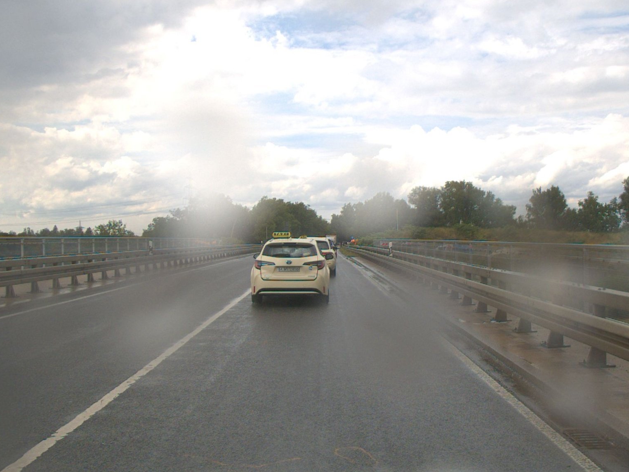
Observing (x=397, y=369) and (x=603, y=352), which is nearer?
(x=603, y=352)

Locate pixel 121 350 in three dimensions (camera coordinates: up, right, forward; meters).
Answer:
(-1.45, -2.55, 8.93)

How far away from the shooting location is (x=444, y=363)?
25.6 feet

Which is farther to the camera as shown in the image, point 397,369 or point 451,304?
point 451,304

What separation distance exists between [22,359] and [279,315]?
546 cm

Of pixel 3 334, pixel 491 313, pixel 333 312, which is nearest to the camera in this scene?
pixel 3 334

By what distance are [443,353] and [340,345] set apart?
1.53 meters

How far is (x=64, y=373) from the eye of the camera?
7.36 m

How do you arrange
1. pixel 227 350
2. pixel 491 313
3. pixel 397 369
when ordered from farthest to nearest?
pixel 491 313 → pixel 227 350 → pixel 397 369

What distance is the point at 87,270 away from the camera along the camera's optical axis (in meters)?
19.8

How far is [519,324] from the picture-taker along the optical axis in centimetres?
1059

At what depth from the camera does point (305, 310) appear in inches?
546

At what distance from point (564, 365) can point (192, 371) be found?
4.14 meters

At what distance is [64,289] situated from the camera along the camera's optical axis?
58.9 ft

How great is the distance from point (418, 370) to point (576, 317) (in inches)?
71.8

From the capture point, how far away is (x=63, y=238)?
27.0 meters

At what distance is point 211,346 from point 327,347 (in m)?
1.61

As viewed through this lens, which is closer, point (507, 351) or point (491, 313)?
point (507, 351)

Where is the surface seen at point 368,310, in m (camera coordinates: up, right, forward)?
(-1.45, 1.12, 13.61)

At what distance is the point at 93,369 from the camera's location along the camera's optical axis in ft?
25.0

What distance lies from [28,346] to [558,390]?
6822 millimetres

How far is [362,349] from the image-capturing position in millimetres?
9148

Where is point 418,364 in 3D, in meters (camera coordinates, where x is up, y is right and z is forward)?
(-1.47, 1.25, 7.95)
